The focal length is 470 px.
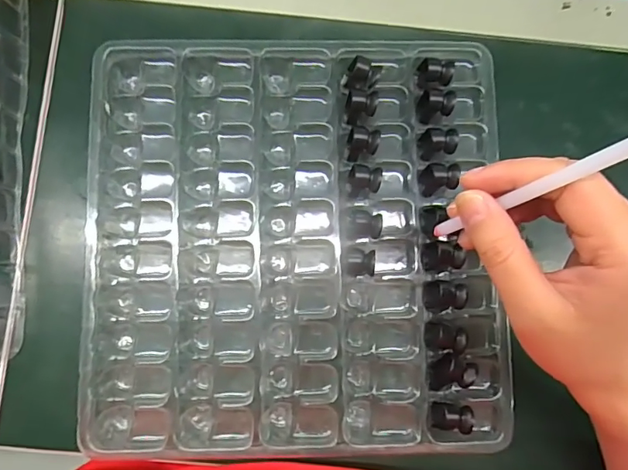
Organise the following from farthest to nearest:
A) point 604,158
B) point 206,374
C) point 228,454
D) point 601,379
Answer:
point 206,374
point 228,454
point 601,379
point 604,158

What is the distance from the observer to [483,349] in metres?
0.289

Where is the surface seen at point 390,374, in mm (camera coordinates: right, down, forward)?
(48, 87, 294)

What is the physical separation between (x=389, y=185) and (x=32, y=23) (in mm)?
269

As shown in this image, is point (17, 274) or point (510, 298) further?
point (17, 274)

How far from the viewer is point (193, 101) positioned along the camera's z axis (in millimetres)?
307

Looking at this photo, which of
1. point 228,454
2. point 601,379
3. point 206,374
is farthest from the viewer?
point 206,374

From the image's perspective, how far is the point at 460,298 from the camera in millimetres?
279

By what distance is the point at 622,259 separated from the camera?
181mm

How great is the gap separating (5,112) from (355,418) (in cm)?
30.8

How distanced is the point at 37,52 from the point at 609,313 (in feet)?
1.212

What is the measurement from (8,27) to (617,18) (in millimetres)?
427

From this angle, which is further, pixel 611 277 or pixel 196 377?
pixel 196 377

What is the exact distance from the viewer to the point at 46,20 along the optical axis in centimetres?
32.6

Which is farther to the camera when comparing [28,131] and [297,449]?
[28,131]

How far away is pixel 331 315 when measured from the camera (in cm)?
28.3

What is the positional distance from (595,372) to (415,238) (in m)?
0.120

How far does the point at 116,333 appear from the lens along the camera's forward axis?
300 mm

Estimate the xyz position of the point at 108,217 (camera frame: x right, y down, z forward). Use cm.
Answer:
(-13.5, -1.2, 31.1)

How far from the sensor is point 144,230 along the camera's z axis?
29.4 cm

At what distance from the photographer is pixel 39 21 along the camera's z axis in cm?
32.5

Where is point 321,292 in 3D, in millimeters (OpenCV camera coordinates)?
(5, 35, 288)

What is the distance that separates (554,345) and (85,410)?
25.1cm
